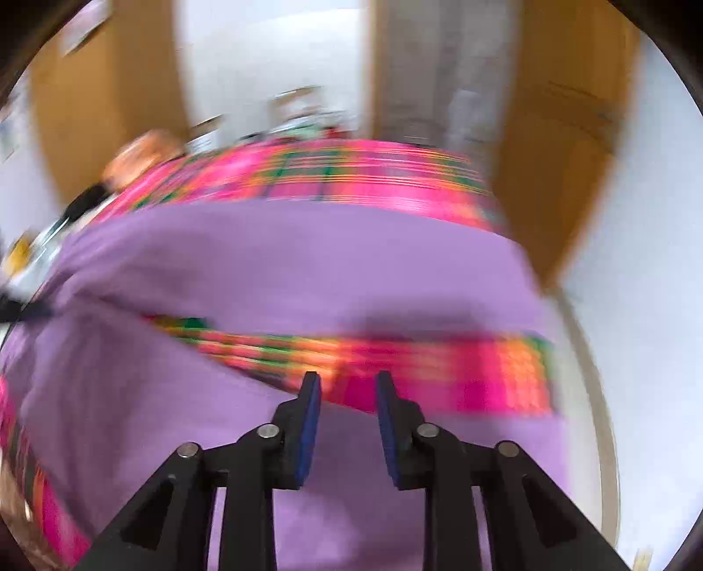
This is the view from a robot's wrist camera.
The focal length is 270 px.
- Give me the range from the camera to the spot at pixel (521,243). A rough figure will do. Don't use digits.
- One hundred ten centimetres.
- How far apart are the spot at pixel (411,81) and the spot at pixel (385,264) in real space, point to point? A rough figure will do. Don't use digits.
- One hundred fifty-seven centimetres.
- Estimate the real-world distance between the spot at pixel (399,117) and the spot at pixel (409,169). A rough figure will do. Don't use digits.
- One hundred thirty-two centimetres.
